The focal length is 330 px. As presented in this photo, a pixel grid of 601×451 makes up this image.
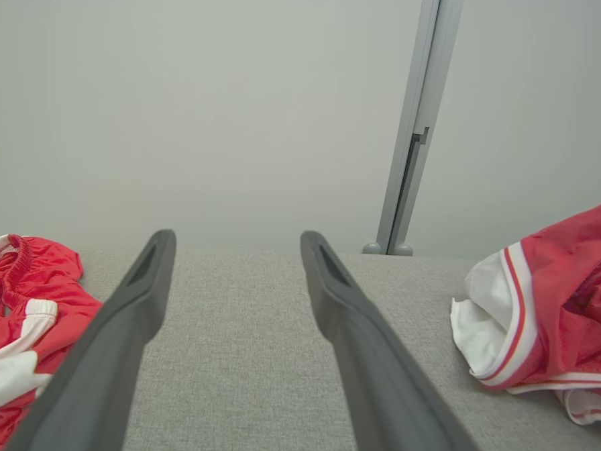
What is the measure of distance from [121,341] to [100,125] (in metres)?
0.712

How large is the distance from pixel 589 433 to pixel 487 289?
0.390 feet

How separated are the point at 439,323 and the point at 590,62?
64.1cm

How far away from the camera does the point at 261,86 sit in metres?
0.622

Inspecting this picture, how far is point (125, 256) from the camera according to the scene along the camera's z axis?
0.416 m

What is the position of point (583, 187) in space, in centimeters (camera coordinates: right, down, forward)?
(58.4, -7.9, 75.3)

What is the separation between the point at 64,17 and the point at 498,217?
38.08 inches

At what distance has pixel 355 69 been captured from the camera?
62.6 cm

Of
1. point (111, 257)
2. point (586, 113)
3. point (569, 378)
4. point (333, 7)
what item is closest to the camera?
point (569, 378)

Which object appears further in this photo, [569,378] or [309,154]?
[309,154]

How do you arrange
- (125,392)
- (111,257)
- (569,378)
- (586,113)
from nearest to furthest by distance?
1. (125,392)
2. (569,378)
3. (111,257)
4. (586,113)

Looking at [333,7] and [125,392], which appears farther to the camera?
[333,7]

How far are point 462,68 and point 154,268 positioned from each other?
2.358ft

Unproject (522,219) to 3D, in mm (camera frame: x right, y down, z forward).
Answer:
(473, -12, 776)

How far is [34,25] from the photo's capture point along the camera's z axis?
531mm

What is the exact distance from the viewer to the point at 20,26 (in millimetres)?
527

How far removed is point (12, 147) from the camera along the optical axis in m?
0.617

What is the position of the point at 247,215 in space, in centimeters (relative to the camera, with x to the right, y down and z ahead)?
(-11.9, -2.0, 72.7)

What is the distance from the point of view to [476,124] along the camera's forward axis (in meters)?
0.685

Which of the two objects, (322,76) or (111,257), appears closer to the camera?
(111,257)

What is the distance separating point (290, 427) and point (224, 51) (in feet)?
1.990

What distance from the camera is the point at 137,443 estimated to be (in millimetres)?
195

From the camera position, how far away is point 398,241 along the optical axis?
784 mm
